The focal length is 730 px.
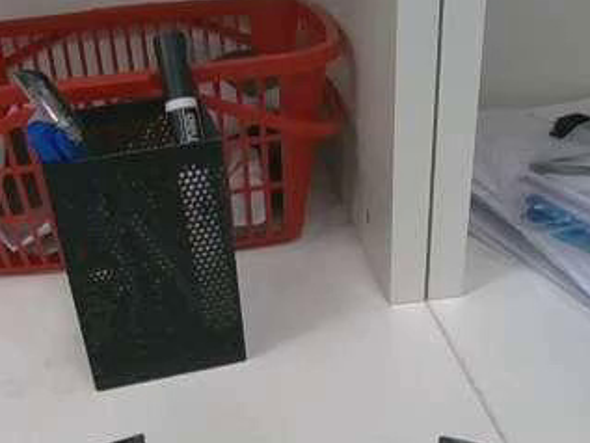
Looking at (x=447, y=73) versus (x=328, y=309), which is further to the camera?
(x=328, y=309)

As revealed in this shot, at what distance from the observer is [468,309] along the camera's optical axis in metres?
0.364

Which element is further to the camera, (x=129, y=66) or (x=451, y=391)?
(x=129, y=66)

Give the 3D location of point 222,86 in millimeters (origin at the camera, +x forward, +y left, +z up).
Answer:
(374, 37, 68)

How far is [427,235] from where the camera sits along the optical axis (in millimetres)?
357

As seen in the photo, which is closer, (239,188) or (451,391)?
(451,391)

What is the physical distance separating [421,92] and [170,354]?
0.524 ft

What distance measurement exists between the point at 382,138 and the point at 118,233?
0.136 meters

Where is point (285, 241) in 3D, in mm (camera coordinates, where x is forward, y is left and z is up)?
(432, 6, -12)

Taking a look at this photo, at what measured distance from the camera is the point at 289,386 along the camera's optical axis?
1.044 feet

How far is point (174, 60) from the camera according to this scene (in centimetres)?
33.3

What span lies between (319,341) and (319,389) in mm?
36

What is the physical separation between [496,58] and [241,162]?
10.75 inches

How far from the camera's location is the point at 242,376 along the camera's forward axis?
32.5 centimetres

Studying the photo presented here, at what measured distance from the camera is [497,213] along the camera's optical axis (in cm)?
41.9

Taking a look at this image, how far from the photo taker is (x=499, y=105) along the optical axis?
0.592 metres

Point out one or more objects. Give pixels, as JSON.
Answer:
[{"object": "black mesh pen holder", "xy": [144, 255]}]

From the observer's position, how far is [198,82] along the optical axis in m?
0.364
